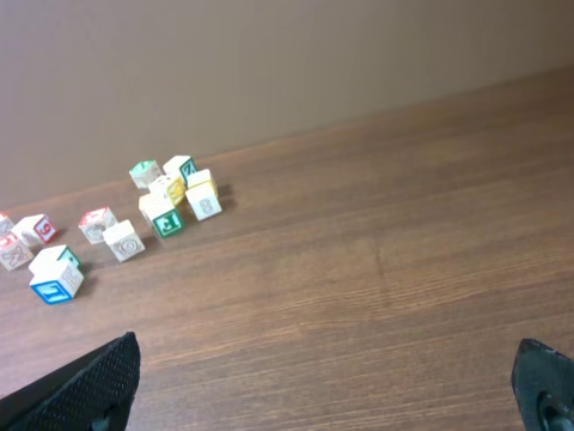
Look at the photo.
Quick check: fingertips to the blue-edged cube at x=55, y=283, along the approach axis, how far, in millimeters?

247 millimeters.

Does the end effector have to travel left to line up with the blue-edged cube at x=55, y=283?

Yes.

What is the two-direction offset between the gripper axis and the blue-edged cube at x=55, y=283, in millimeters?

272 millimeters left; 150 millimeters down.

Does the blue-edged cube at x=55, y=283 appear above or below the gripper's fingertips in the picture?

Above.

